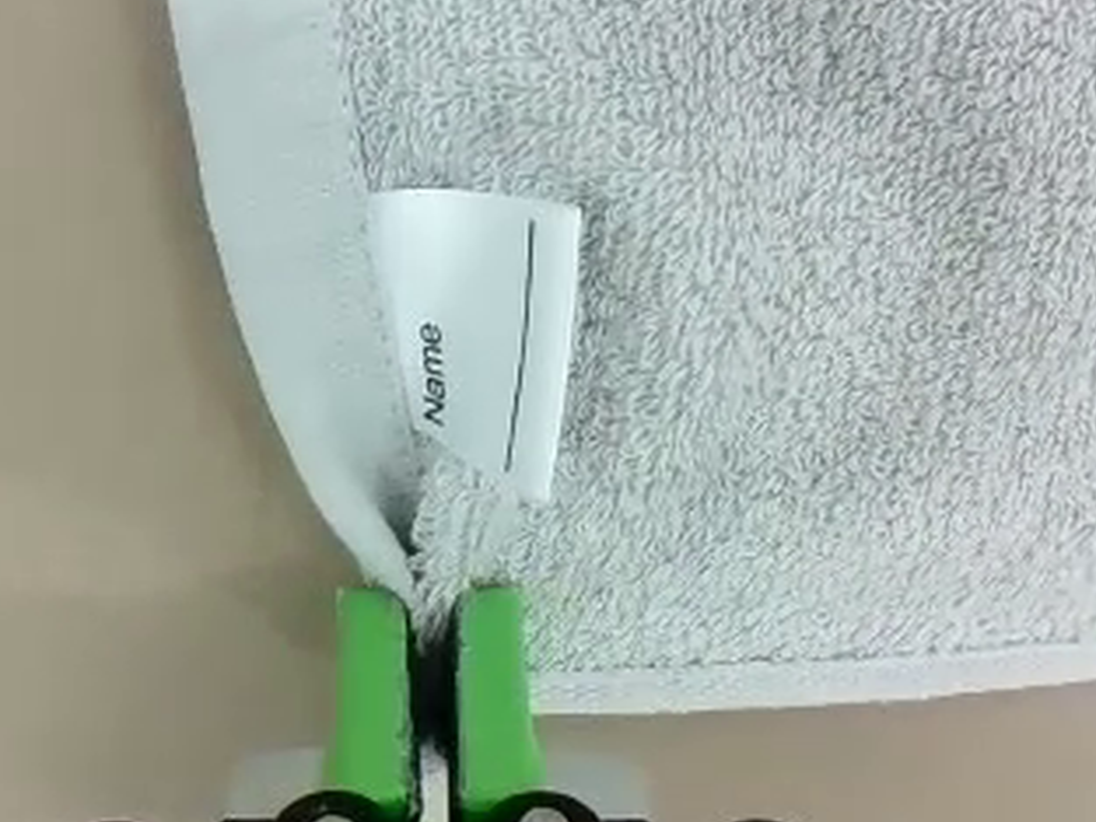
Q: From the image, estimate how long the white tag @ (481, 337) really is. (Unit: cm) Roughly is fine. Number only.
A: 3
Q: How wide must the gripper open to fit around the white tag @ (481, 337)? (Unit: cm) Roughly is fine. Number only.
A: 2
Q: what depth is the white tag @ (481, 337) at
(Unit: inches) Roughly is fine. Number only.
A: 6
